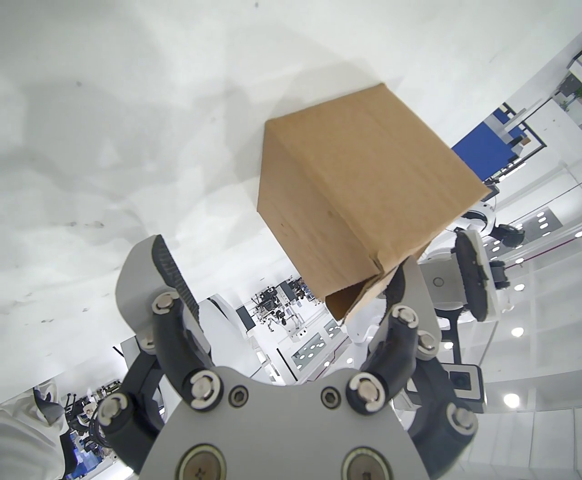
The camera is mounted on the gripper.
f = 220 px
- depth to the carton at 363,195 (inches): 3.4
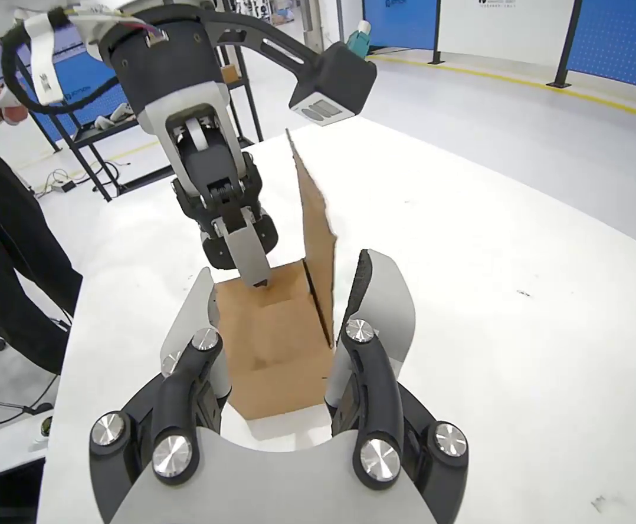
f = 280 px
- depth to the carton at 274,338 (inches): 6.6
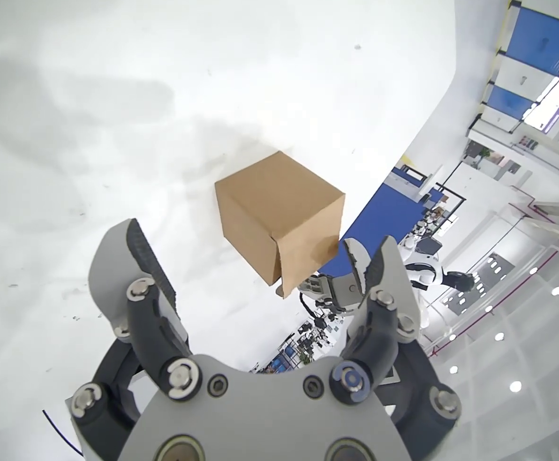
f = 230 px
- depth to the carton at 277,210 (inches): 7.0
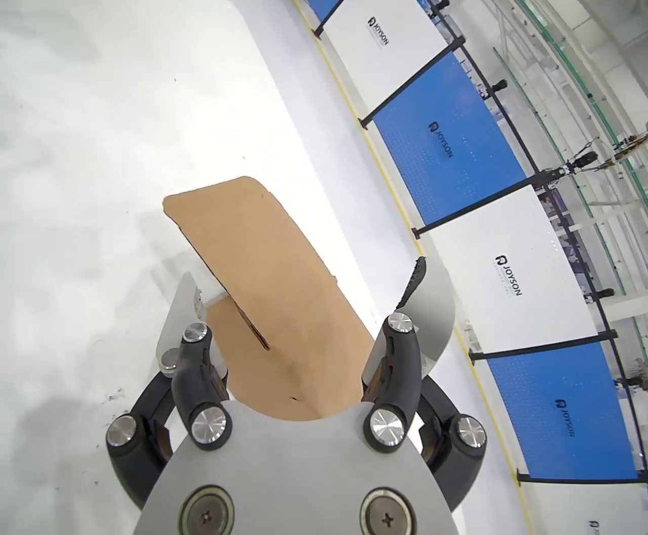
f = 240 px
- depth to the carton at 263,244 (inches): 6.2
